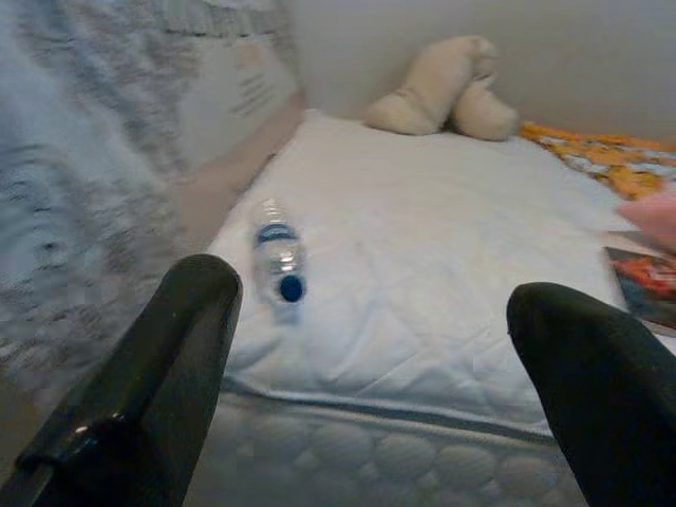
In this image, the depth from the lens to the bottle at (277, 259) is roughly 18.9 in.
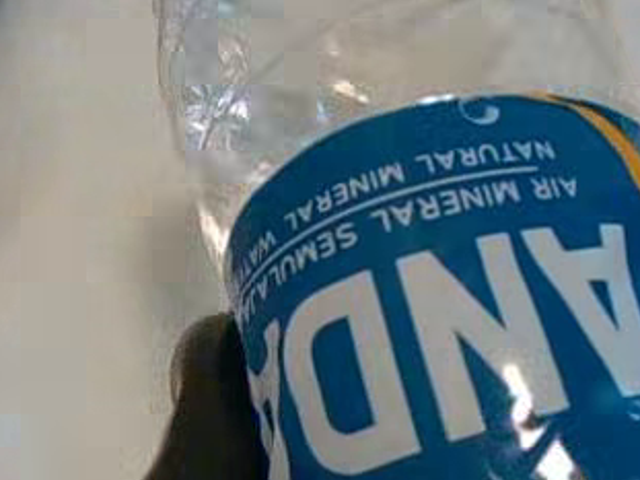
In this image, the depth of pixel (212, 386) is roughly 3.1 in.
